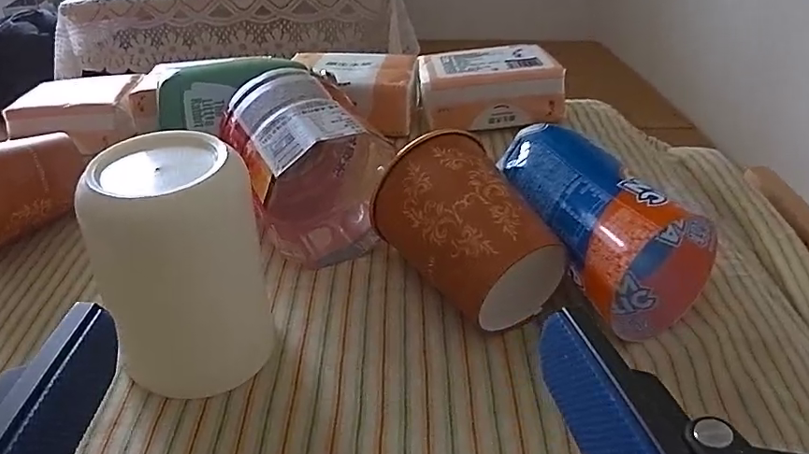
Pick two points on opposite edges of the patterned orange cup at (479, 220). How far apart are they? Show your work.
True size ≈ 5.9 cm
Endpoints: (423, 277), (512, 188)
Size in the image = √((512 − 423)² + (277 − 188)²) = 126 px
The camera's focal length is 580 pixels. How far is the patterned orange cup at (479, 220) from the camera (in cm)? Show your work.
Depth = focal length × true size ÷ size in the image = 580 × 5.9 ÷ 126 = 27.2 cm
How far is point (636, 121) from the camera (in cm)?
119.4
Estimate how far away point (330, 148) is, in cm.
27.9
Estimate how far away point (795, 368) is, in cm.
19.1
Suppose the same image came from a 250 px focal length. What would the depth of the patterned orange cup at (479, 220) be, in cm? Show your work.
Depth = focal length × true size ÷ size in the image = 250 × 5.9 ÷ 126 = 11.7 cm
